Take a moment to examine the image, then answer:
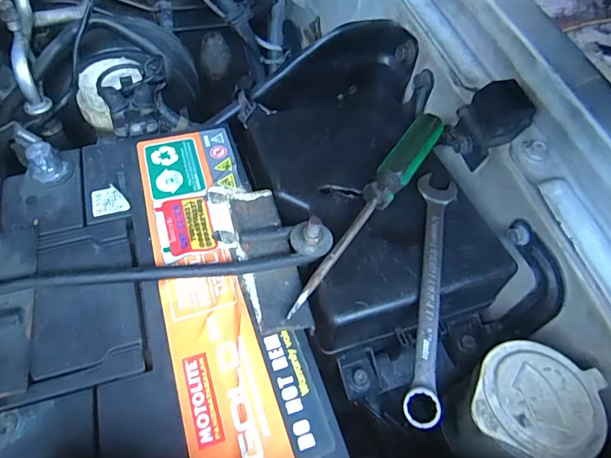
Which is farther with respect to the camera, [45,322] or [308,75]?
[308,75]

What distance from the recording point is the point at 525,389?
22.1 cm

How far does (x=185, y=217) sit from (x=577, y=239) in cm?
23.1

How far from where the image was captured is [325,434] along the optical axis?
0.644 feet

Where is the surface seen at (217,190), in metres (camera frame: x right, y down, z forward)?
(-0.060, -0.026, 0.277)

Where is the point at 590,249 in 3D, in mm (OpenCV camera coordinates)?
(159, 12, 249)

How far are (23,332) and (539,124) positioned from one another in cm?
33.2

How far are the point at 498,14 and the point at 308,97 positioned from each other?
0.154 m

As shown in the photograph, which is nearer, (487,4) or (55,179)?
(55,179)

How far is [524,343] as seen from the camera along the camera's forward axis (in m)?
0.238

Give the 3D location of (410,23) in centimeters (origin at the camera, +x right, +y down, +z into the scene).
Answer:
(8.3, -16.5, 34.3)

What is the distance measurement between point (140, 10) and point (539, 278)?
0.567 m

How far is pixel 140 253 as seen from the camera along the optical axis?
0.802 ft

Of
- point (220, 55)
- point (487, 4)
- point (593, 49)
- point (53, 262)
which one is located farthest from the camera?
point (593, 49)

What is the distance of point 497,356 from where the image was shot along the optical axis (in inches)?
9.14

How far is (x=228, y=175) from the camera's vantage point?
0.286 m

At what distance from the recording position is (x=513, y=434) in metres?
0.208

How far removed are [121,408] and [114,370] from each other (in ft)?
0.066

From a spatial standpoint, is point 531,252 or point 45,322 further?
point 531,252

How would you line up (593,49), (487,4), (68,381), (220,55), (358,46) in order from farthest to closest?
(593,49)
(220,55)
(358,46)
(487,4)
(68,381)

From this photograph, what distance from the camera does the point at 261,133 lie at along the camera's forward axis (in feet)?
0.997

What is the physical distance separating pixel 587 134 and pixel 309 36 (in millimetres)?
376

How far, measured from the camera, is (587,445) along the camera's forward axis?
20.9 centimetres
